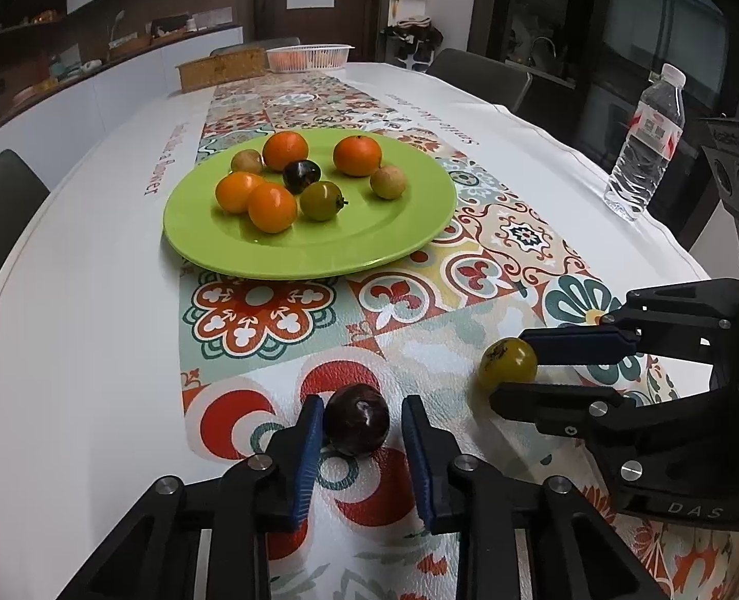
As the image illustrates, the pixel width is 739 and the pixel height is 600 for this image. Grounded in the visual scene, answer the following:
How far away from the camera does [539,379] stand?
144 mm

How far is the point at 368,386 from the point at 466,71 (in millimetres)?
870

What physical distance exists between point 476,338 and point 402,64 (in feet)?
7.336

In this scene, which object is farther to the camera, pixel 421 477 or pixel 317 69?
pixel 317 69

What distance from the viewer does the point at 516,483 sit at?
2.73 inches

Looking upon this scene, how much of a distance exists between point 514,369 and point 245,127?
16.76 inches

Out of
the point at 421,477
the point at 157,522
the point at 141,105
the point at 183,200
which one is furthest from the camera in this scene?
the point at 141,105

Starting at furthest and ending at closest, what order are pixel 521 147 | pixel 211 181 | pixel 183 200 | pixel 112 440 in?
pixel 521 147, pixel 211 181, pixel 183 200, pixel 112 440

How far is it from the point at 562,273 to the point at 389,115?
1.118 feet

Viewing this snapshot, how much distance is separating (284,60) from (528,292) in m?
0.925

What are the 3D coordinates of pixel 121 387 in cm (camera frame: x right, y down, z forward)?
(-13.0, 4.3, 12.3)

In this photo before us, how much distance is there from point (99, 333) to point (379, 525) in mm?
191

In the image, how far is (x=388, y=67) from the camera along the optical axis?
854 millimetres

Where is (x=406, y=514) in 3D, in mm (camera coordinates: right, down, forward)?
(15, 83, 101)

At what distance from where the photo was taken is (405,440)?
0.106m

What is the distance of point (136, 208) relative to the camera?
0.233 meters

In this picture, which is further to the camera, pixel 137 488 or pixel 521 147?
pixel 521 147

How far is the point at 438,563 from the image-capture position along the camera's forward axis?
0.088 m

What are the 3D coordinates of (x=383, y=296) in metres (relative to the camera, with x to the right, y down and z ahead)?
(0.007, -0.002, 0.173)

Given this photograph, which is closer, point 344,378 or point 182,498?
point 182,498

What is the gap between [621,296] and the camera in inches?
7.66

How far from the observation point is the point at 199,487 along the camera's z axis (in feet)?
0.212

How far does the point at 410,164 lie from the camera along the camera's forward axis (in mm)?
252
